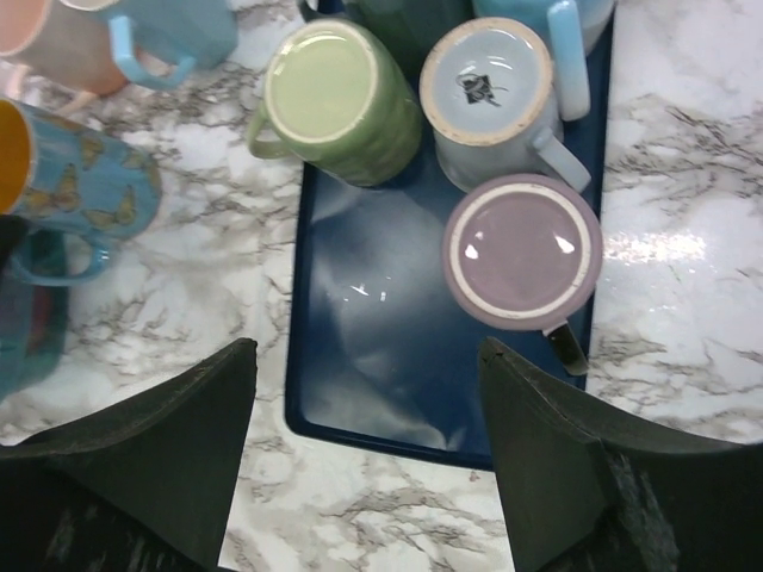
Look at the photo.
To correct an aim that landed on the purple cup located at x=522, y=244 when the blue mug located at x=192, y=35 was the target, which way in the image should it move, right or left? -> left
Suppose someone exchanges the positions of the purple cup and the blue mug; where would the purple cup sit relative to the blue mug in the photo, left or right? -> left
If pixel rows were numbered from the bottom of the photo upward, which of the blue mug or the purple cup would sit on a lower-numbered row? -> the purple cup
